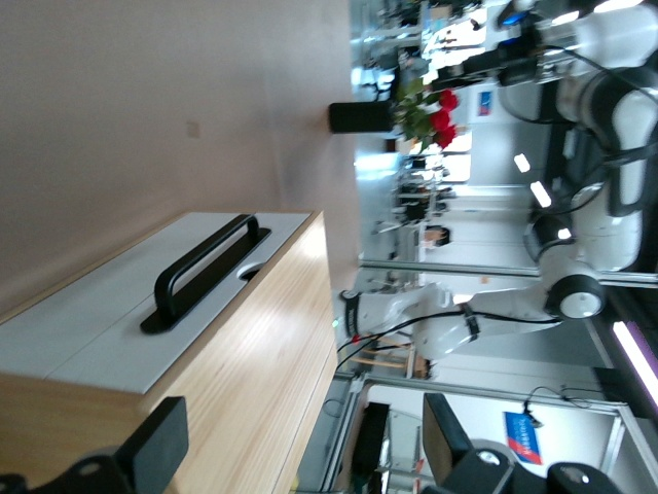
the handle located at column 172, row 304 separation from fingertips (meters): 0.193
